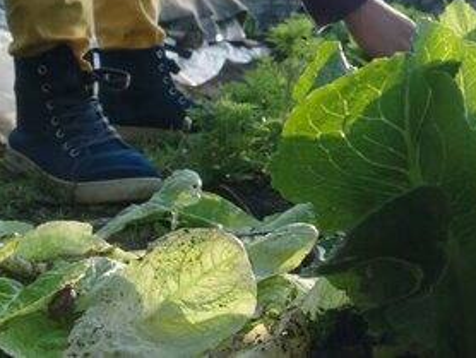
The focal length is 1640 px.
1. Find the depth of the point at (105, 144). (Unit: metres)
2.389 metres.
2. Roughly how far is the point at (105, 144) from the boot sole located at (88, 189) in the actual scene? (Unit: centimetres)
7.4 centimetres.
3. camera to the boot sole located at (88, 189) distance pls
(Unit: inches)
92.7 inches.
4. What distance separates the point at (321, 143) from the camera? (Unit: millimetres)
1181 millimetres.
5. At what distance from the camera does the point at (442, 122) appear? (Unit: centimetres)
116.3 centimetres.
